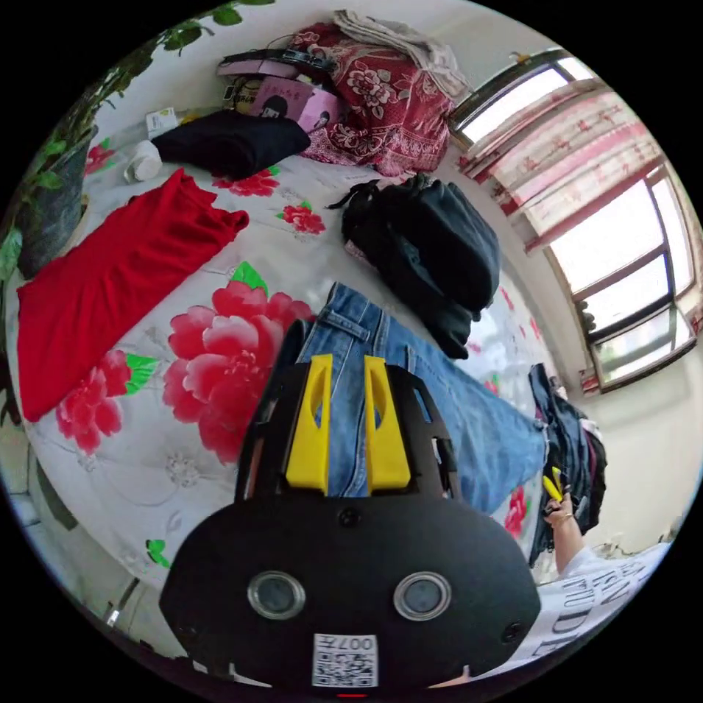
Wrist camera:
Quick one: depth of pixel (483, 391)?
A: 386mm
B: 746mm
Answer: A: 386mm
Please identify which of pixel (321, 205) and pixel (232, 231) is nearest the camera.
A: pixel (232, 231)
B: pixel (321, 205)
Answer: A: pixel (232, 231)
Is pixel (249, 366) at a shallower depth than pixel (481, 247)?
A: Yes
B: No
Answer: A: Yes
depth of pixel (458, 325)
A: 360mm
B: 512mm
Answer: A: 360mm
